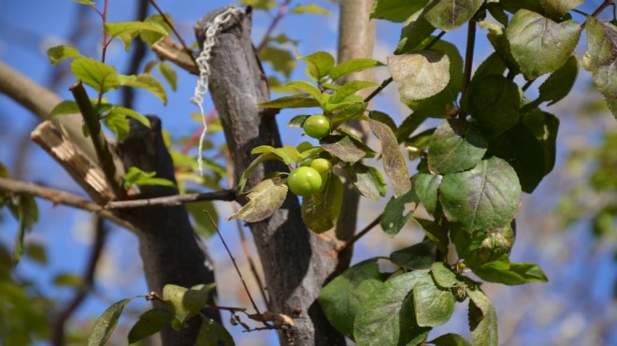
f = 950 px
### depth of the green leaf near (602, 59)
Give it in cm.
59.4 centimeters

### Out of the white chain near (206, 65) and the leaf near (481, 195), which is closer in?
The leaf

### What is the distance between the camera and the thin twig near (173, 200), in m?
0.702 meters

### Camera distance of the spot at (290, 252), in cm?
69.7 centimeters

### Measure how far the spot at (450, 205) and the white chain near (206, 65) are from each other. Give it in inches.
9.2 inches

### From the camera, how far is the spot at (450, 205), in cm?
60.0 centimeters

